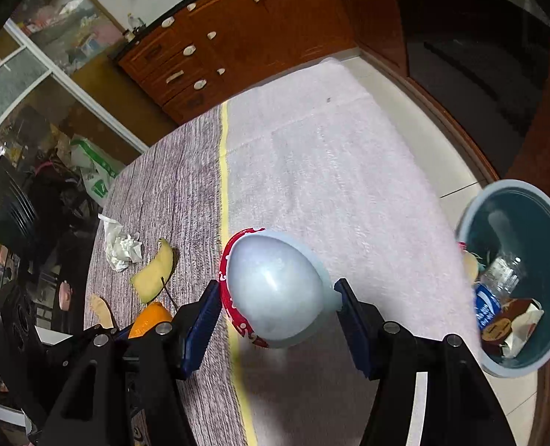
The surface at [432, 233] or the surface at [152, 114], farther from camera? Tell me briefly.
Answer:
The surface at [152, 114].
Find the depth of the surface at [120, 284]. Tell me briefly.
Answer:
It's 28.7 centimeters away.
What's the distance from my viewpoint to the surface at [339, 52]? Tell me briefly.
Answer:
Approximately 102.5 centimeters.
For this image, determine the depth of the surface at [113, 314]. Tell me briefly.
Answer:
Roughly 27.0 centimeters from the viewpoint.
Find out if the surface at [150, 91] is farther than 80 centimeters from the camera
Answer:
yes
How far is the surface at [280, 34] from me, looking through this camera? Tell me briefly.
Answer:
90.5 centimeters from the camera.
